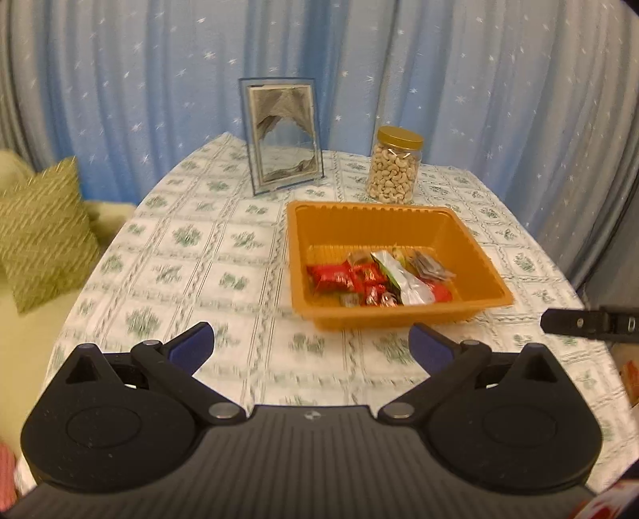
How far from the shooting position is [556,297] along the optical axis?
39.0cm

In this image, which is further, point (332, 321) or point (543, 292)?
point (543, 292)

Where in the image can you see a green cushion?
(44, 232)

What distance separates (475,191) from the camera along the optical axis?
0.676 meters

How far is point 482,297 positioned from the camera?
1.136ft

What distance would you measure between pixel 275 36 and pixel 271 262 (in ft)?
2.034

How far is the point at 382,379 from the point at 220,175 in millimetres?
514

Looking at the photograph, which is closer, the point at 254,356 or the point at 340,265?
the point at 254,356

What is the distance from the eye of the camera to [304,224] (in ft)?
1.423

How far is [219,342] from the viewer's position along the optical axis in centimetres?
30.5

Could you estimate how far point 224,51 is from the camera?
646 millimetres

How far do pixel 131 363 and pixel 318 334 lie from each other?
0.263 m

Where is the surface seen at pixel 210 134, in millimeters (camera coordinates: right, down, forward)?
(-300, -350, 804)

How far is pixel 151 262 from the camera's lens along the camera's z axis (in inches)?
15.33

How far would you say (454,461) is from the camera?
4.1 cm

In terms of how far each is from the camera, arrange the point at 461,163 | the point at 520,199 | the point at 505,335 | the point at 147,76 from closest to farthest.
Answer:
1. the point at 505,335
2. the point at 147,76
3. the point at 461,163
4. the point at 520,199

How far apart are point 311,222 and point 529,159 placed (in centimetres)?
88.9

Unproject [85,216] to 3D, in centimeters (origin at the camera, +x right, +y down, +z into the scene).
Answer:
(-69.7, -10.9, 72.1)
